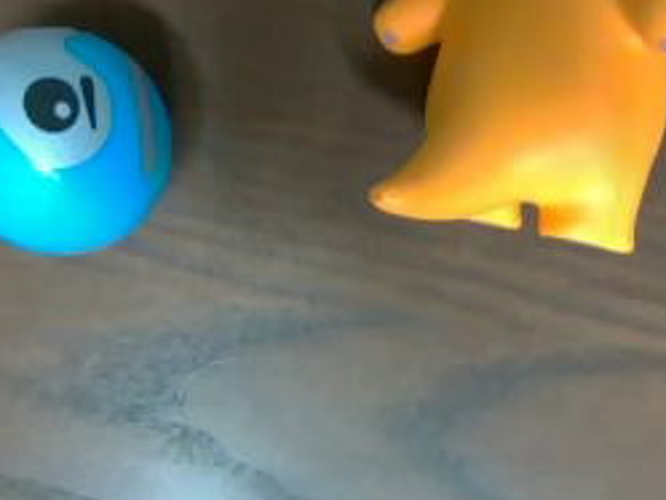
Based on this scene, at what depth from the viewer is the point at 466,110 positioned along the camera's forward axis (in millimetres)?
218

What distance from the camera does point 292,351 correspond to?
270 millimetres

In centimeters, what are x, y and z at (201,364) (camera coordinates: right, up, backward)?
(-4.0, -3.6, -26.9)

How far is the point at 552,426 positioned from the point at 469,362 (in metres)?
0.034

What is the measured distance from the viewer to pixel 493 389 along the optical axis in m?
0.272

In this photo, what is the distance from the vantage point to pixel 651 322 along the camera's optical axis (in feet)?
0.896

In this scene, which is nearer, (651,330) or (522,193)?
(522,193)

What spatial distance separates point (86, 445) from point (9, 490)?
0.093 feet

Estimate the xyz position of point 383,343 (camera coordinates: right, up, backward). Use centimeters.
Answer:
(1.6, -2.9, -27.1)

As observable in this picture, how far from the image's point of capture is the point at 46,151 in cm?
20.8

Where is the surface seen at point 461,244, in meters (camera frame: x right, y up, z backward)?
(0.040, 0.001, -0.271)

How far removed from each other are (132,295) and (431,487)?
4.40 inches

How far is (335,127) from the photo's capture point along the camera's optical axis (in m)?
0.268

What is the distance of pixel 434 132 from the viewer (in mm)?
223

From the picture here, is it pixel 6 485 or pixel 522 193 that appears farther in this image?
pixel 6 485

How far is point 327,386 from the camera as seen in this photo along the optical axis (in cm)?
27.1

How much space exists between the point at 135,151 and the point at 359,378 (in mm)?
101

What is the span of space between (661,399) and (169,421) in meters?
0.157

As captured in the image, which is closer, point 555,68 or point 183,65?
point 555,68

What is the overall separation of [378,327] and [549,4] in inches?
4.29

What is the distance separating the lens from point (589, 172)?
8.38 inches
